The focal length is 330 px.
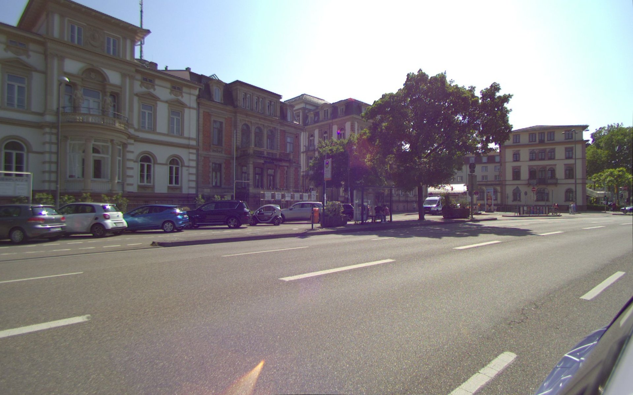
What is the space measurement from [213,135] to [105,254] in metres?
25.0

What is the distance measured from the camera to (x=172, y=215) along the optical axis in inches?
668

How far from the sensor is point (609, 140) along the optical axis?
75557 mm

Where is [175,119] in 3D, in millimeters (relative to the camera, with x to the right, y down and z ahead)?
(-13677, -7132, 32633)

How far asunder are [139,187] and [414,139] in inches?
871

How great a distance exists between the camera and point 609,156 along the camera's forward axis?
240 feet

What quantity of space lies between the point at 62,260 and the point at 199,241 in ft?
13.7

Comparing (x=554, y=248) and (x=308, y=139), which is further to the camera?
(x=308, y=139)

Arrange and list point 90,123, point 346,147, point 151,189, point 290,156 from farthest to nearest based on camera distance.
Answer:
point 346,147
point 290,156
point 151,189
point 90,123

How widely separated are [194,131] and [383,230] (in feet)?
71.1

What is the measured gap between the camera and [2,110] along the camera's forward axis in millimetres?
20784

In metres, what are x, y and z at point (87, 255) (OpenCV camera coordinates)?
(-6.31, 1.67, 9.20)

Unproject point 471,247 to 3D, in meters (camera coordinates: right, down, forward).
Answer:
(4.71, 1.53, 9.68)

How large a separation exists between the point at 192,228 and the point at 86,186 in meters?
8.68

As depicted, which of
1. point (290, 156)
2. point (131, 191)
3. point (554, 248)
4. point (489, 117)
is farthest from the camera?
point (290, 156)

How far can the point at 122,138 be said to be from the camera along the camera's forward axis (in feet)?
78.9

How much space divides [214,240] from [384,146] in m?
14.4

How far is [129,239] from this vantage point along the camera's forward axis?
13.2 metres

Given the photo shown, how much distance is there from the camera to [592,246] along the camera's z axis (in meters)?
10.3

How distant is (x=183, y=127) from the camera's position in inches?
1182

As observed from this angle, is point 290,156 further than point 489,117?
Yes

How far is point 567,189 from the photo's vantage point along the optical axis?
207ft

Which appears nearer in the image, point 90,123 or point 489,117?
point 489,117
